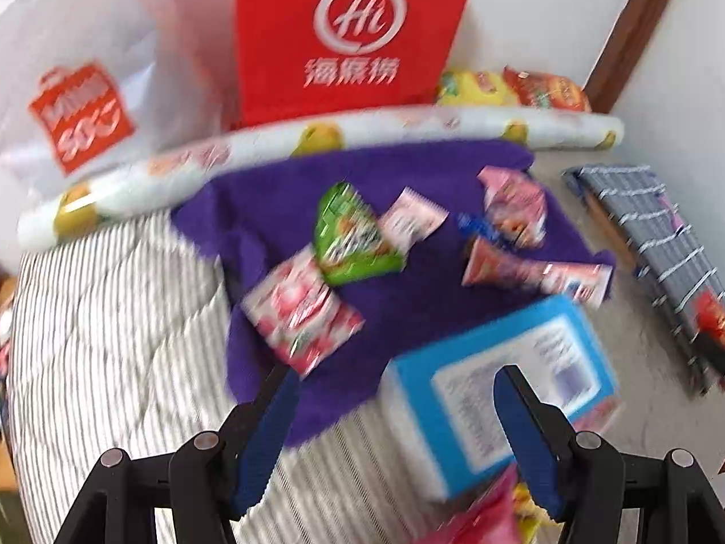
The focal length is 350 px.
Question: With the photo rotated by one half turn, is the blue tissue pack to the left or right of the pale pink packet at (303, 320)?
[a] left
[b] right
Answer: [a] left

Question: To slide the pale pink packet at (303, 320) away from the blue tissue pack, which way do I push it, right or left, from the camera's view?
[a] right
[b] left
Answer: [b] left

